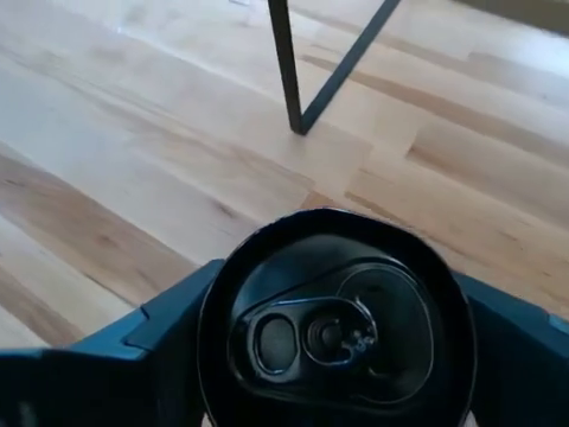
Q: The surface at (34, 84) or the surface at (154, 172), which one's closer?
A: The surface at (154, 172).
Q: The surface at (149, 24) or the surface at (147, 155), which one's closer?
A: The surface at (147, 155).
Q: The surface at (373, 259) or the surface at (31, 84), which one's closer?
A: The surface at (373, 259).
